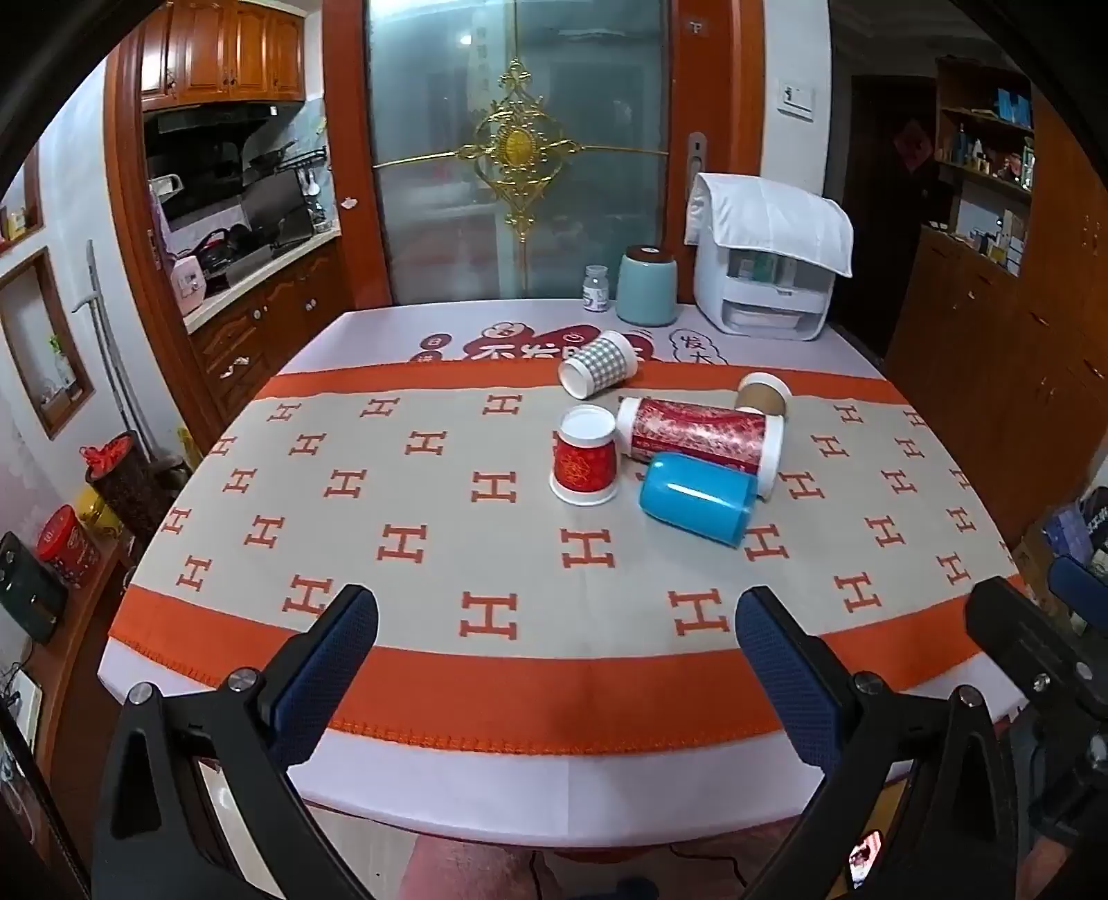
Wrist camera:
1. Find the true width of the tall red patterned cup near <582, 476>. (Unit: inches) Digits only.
2.3
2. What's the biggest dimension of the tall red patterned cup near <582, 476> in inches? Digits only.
3.9
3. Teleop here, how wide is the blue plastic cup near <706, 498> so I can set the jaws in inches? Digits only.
2.5
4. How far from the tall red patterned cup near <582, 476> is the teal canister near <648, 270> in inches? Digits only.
18.1
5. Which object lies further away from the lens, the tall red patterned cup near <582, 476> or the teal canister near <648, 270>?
teal canister
